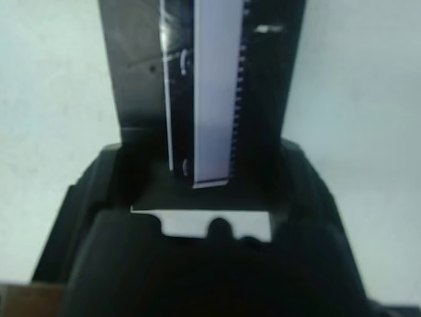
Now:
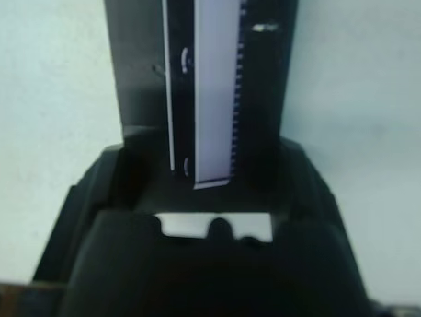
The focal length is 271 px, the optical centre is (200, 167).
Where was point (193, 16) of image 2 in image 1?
moved
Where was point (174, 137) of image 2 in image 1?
moved
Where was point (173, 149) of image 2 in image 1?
moved
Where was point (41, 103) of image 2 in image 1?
[50, 1]
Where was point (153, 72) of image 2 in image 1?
moved
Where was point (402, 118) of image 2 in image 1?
[368, 72]
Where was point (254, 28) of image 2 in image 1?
moved
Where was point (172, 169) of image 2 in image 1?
moved
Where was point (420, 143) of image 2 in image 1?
[381, 97]
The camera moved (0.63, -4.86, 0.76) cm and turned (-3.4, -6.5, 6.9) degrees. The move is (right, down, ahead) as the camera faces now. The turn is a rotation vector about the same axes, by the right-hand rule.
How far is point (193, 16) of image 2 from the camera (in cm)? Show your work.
Match in image 1: it moved, so can't triangulate
Depth by eye ≈ 8.0 cm
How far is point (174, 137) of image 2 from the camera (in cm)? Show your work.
Match in image 1: it moved, so can't triangulate
Depth by eye ≈ 9.7 cm
